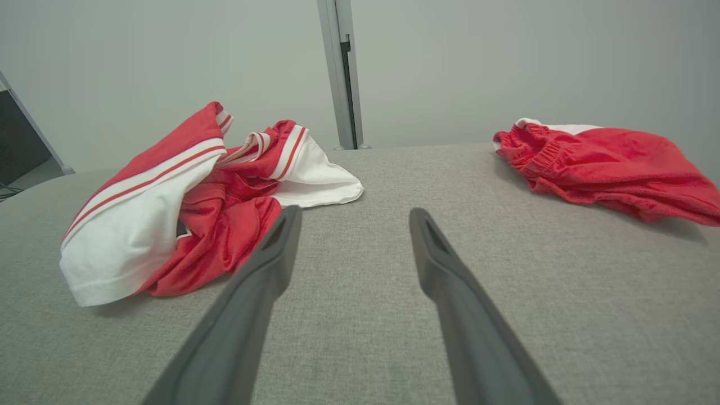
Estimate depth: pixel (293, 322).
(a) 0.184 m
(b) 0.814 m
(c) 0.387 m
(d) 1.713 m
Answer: a
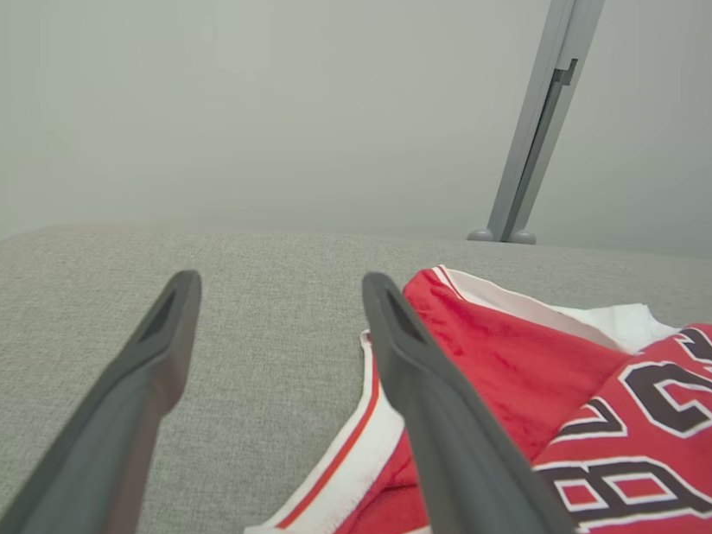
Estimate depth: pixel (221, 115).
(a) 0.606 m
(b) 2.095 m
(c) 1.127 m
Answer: a
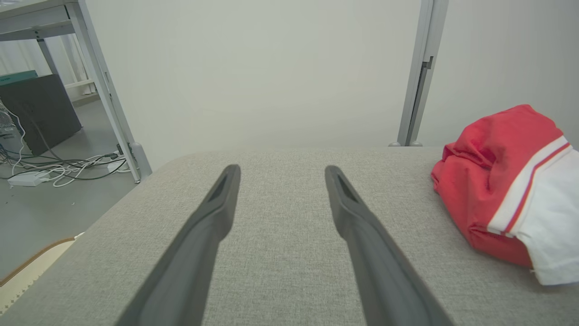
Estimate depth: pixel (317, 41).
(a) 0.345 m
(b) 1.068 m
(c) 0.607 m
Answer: c
